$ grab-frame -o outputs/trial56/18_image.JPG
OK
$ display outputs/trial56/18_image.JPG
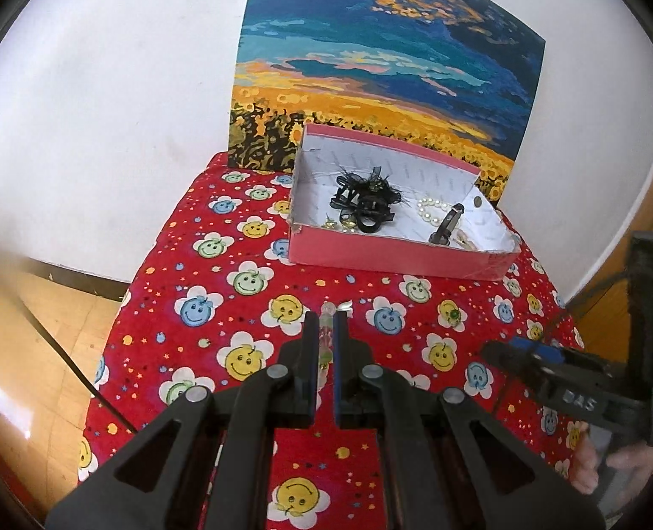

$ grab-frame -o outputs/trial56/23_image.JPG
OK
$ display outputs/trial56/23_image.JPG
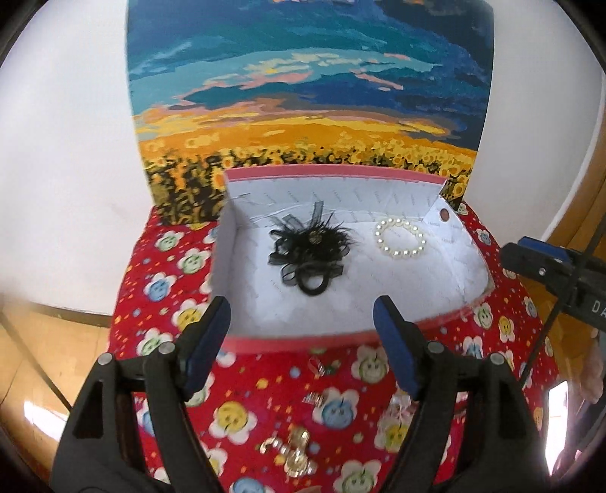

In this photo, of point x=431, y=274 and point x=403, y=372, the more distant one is point x=431, y=274.
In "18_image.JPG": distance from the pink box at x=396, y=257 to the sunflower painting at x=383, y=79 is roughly 25.5 centimetres
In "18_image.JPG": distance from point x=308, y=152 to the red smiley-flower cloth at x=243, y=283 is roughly 20.2 centimetres
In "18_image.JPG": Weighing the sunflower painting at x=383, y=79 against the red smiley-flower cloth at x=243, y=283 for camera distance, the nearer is the red smiley-flower cloth.
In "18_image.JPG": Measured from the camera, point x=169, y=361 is 15.7 centimetres away.
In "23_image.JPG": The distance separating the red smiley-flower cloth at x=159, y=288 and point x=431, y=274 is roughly 32.1 centimetres.
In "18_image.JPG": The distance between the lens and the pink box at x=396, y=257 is 24.5 centimetres.
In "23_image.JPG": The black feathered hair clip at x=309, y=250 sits 22.6 centimetres from the camera.
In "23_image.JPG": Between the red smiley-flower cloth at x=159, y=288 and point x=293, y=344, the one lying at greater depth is the red smiley-flower cloth at x=159, y=288.
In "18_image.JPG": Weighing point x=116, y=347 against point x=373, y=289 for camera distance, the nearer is point x=116, y=347.
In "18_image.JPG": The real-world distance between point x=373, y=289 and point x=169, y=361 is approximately 18.7 centimetres.
